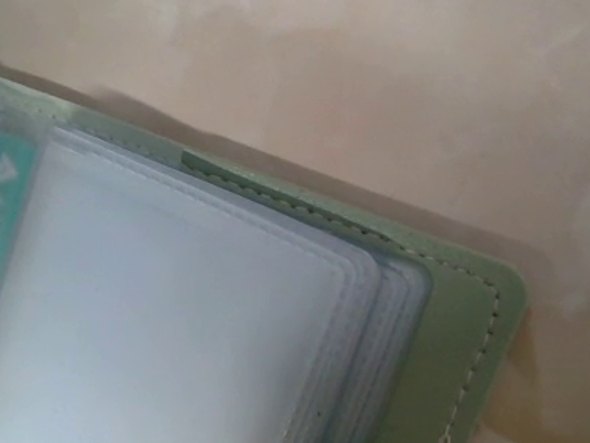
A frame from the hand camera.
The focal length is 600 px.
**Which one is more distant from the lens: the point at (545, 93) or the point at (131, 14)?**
point at (131, 14)

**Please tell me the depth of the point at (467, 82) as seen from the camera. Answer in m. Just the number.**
0.090

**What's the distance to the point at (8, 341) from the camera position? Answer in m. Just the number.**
0.107

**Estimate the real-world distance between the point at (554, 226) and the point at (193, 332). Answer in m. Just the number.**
0.057

